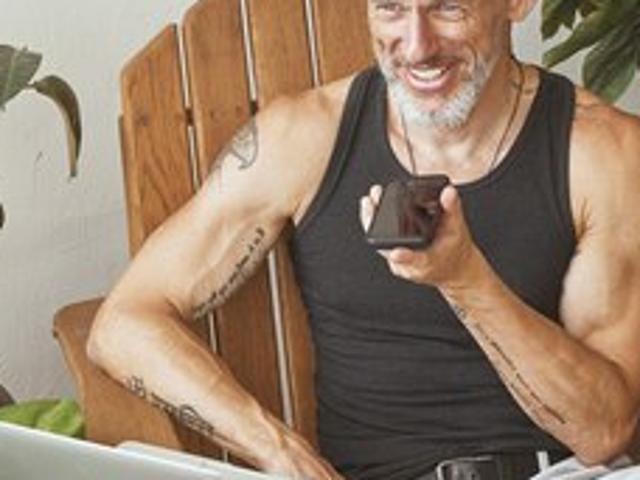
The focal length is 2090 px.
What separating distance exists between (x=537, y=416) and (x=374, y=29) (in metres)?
0.51

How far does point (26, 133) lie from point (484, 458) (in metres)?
0.90

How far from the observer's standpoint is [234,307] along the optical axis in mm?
2825

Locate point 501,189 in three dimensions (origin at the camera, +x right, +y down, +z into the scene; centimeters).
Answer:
(23, -6, 262)

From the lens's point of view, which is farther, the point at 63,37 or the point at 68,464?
the point at 63,37

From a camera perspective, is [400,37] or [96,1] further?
[96,1]

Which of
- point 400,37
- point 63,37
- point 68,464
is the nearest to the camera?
point 68,464

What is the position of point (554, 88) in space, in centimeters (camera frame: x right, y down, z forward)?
(30, -19, 267)

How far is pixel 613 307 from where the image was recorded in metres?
2.61

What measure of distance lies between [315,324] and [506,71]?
1.35 feet

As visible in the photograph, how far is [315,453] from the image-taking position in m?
2.59

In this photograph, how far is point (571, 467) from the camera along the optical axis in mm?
2595

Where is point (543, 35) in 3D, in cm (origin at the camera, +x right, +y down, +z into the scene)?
(34, -31, 322)

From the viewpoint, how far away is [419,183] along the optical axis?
7.36ft

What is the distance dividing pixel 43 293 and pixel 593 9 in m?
0.93

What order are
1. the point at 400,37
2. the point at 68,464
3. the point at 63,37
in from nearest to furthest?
the point at 68,464 < the point at 400,37 < the point at 63,37

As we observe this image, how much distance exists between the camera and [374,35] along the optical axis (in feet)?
8.38

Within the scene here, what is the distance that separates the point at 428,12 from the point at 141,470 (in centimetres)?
76

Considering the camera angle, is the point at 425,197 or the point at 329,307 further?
the point at 329,307

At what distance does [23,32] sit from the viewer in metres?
3.02

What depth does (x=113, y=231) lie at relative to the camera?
10.4 feet

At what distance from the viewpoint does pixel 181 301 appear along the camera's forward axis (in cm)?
268

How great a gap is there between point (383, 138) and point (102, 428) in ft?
1.70
